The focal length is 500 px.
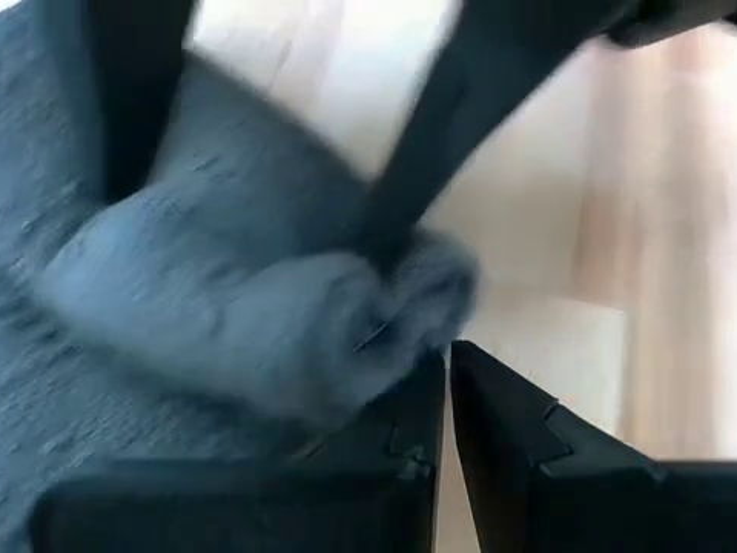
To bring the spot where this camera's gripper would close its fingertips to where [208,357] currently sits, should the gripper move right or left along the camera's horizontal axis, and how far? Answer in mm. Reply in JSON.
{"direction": "left", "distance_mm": 49}

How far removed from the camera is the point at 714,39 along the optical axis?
151 millimetres

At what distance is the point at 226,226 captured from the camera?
109 millimetres

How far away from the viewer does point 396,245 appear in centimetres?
10.3

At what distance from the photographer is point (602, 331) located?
12.0 centimetres

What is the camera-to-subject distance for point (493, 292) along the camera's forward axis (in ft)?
0.411

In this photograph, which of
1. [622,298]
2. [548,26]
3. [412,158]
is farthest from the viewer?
[622,298]

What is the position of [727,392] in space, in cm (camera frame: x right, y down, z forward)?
(8.7, 2.8, 11.3)

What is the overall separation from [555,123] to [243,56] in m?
0.097

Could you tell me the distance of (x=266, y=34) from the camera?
0.159 meters

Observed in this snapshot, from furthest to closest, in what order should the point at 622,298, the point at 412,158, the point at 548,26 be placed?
1. the point at 622,298
2. the point at 412,158
3. the point at 548,26

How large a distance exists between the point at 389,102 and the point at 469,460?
0.105m

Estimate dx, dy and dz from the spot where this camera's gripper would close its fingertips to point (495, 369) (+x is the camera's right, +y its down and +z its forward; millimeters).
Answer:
(4, -4, -22)

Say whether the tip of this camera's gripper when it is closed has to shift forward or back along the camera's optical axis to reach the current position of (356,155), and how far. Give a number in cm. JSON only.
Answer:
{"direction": "forward", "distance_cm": 3.4}

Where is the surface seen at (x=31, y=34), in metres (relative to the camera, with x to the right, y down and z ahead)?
(-0.075, -0.054, 0.117)

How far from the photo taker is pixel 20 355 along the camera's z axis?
11.5 centimetres

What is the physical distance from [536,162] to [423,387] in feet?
0.286

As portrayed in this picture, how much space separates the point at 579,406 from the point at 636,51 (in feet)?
0.372

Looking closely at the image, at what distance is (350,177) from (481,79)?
1.70 inches

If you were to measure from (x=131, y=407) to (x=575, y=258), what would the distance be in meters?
0.111

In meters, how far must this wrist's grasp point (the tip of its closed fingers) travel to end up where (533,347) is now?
0.025

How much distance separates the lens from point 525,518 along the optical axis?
2.36 inches

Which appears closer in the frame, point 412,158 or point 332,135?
point 412,158

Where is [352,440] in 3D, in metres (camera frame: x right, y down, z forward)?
(-0.002, 0.021, 0.063)

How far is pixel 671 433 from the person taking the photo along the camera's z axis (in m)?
0.111

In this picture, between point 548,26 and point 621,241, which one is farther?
point 621,241
